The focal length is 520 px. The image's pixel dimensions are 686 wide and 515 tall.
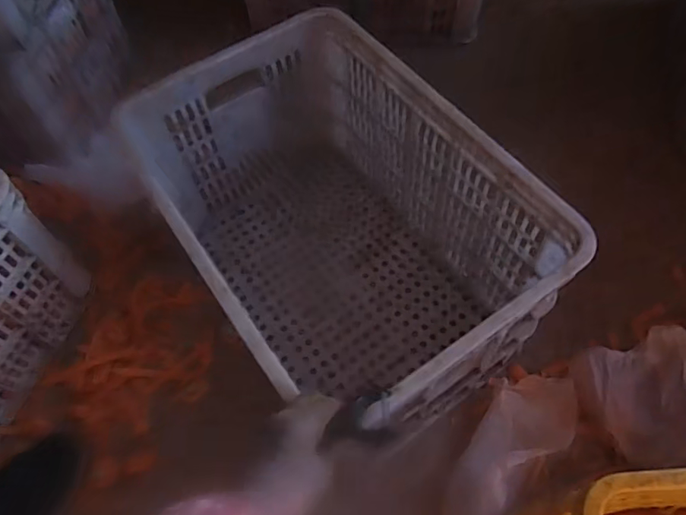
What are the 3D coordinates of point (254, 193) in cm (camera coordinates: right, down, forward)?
(-15.0, -11.0, 88.6)

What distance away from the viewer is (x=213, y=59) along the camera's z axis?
0.68 metres

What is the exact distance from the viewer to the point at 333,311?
2.579ft

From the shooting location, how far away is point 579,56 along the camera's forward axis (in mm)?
1139

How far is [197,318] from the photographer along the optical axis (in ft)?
2.62

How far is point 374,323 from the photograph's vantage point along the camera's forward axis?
0.77 m

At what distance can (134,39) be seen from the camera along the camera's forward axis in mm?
1021

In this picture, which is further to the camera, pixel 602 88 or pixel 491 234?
pixel 602 88

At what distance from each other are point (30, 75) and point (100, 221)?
0.23 m

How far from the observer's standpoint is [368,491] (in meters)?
0.66

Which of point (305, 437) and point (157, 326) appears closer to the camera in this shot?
point (305, 437)

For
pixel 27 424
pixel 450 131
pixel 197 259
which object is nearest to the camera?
pixel 197 259

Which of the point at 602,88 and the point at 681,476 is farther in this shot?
the point at 602,88

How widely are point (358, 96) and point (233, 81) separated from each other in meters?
0.19

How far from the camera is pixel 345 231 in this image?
2.815 feet

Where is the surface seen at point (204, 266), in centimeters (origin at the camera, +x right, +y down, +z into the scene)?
(-13.7, 0.9, 51.3)

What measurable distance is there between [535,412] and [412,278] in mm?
262

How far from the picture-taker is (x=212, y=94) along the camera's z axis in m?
0.70

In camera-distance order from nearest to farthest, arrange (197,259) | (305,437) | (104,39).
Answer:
(305,437) → (197,259) → (104,39)

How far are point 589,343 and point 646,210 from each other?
0.34 metres

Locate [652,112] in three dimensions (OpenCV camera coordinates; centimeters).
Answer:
(58.7, -27.4, 97.4)

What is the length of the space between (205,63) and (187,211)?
0.757 feet

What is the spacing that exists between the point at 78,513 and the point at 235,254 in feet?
1.36
